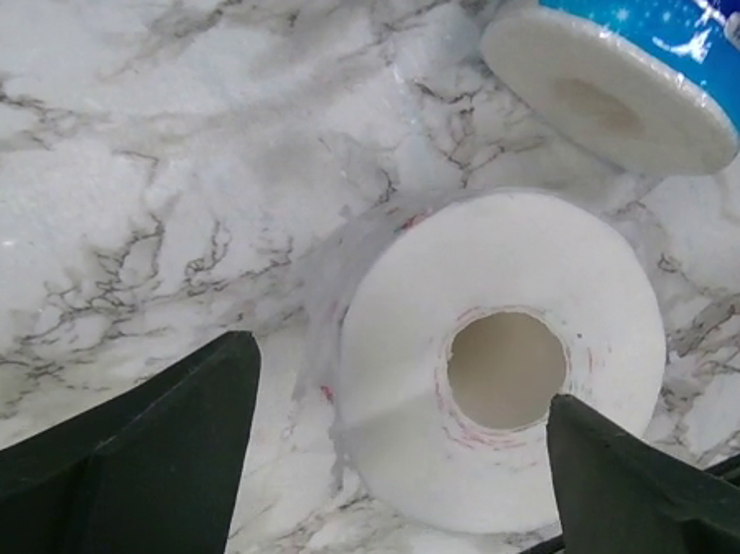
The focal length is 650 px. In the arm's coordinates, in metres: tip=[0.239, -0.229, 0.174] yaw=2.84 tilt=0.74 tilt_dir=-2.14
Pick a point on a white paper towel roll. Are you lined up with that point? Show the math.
White paper towel roll: at (510, 300)
Spot straight below the gripper: (363, 369)
Gap right in the picture ≈ 0.045 m
Gap up in the picture ≈ 0.019 m
Picture right, in the arm's axes = (cos(yaw), sin(yaw)) = (cos(2.84), sin(2.84)) = (-0.955, 0.297)
Picture up, in the arm's axes = (-sin(yaw), cos(yaw)) = (-0.297, -0.955)
Move = gap right × picture right + gap up × picture up = 0.045 × (-0.955, 0.297) + 0.019 × (-0.297, -0.955) = (-0.049, -0.005) m
Target = tip + move = (0.239, -0.229) + (-0.049, -0.005) = (0.190, -0.234) m
Length of the move = √((-0.049)² + (-0.005)²) = 0.049 m
Lined up (within 0.02 m)? 0.049 ≥ 0.02, so no
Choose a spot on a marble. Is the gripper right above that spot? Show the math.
Marble: at (138, 115)
Spot straight below the gripper: (363, 369)
Gap right in the picture ≈ -0.075 m
Gap up in the picture ≈ 0.087 m
Picture right, in the arm's axes = (cos(yaw), sin(yaw)) = (cos(2.84), sin(2.84)) = (-0.955, 0.297)
Picture up, in the arm's axes = (-sin(yaw), cos(yaw)) = (-0.297, -0.955)
Move = gap right × picture right + gap up × picture up = -0.075 × (-0.955, 0.297) + 0.087 × (-0.297, -0.955) = (0.046, -0.105) m
Target = tip + move = (0.239, -0.229) + (0.046, -0.105) = (0.285, -0.334) m
Length of the move = √(0.046² + (-0.105)²) = 0.115 m
Lined up (within 0.02 m)? 0.115 ≥ 0.02, so no
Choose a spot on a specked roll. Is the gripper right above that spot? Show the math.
Specked roll: at (647, 40)
Spot straight below the gripper: (363, 369)
Gap right in the picture ≈ 0.095 m
Gap up in the picture ≈ 0.100 m
Picture right, in the arm's axes = (cos(yaw), sin(yaw)) = (cos(2.84), sin(2.84)) = (-0.955, 0.297)
Picture up, in the arm's axes = (-sin(yaw), cos(yaw)) = (-0.297, -0.955)
Move = gap right × picture right + gap up × picture up = 0.095 × (-0.955, 0.297) + 0.100 × (-0.297, -0.955) = (-0.120, -0.067) m
Target = tip + move = (0.239, -0.229) + (-0.120, -0.067) = (0.119, -0.296) m
Length of the move = √((-0.120)² + (-0.067)²) = 0.137 m
Lined up (within 0.02 m)? 0.137 ≥ 0.02, so no
